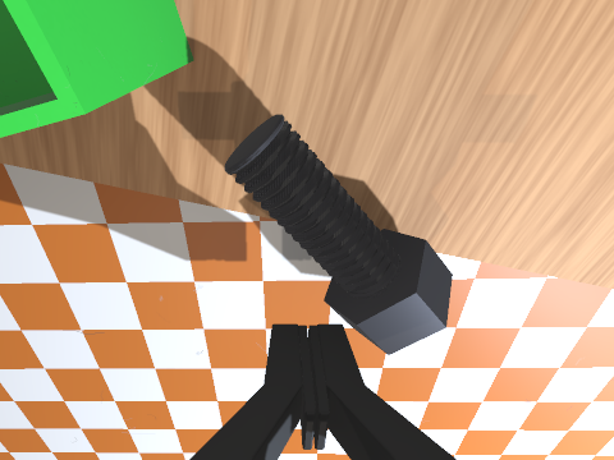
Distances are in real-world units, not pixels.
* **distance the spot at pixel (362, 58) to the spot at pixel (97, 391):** 182 millimeters
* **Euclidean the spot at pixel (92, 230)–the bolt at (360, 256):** 89 millimeters
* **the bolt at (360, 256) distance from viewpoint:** 91 millimeters
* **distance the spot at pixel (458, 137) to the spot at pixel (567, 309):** 91 millimeters
